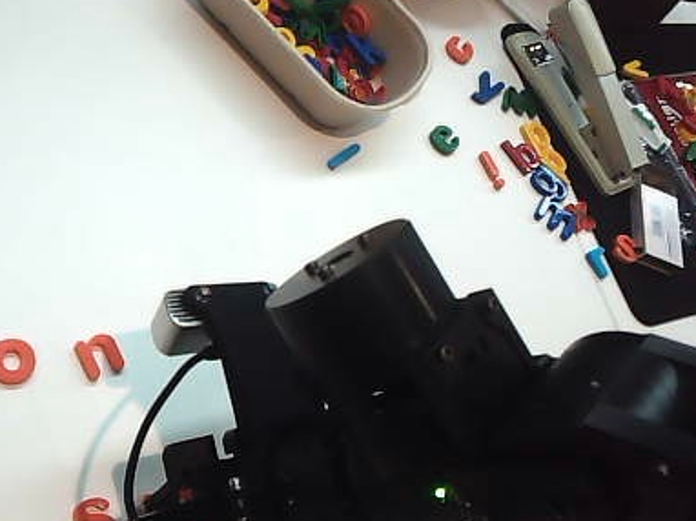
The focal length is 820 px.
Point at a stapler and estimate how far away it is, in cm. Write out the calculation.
Pixel: (565, 64)
Edge pixels: (549, 29), (620, 191)
Size in pixels = √((620 − 549)² + (191 − 29)²) = 177 px
Physical size ≈ 15.0 cm
Distance = focal length × physical size ÷ size in pixels = 820 × 15.0 ÷ 177 = 69.5 cm
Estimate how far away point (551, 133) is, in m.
0.688
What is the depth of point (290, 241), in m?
0.548
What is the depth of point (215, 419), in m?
0.477
